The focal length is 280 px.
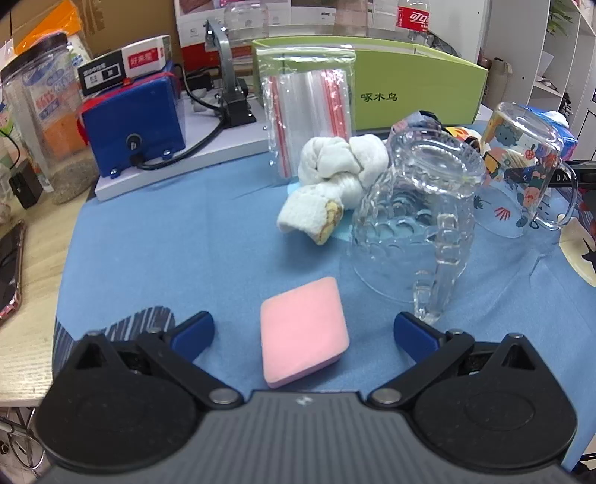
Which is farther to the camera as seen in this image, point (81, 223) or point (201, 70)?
point (201, 70)

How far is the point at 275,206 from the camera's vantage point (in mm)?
217

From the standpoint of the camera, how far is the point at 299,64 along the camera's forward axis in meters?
0.197

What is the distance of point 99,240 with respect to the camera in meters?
0.193

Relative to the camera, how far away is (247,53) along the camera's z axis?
0.327 metres

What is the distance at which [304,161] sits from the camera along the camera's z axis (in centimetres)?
19.6

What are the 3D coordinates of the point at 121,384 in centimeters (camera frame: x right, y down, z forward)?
(-4.8, 3.5, 5.3)

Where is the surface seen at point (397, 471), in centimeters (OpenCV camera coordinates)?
(1.6, 4.0, 3.6)

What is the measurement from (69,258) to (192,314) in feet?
0.478

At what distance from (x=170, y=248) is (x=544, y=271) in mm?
305

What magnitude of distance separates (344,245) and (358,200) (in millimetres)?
33

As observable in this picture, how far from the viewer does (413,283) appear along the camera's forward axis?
0.470 feet

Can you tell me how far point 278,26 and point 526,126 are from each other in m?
0.412

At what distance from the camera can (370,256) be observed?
0.159 metres

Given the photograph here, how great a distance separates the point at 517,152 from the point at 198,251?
0.812ft

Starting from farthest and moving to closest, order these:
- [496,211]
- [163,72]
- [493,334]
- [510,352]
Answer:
[163,72]
[496,211]
[493,334]
[510,352]

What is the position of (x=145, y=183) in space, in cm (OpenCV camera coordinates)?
(-16.0, -6.4, 23.7)

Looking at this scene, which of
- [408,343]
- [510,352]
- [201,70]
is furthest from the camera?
[201,70]

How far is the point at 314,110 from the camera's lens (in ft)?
0.700

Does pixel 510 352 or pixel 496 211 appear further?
pixel 496 211

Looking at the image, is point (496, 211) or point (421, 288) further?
point (496, 211)

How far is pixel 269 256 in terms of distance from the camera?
184mm

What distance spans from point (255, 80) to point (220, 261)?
0.888 feet
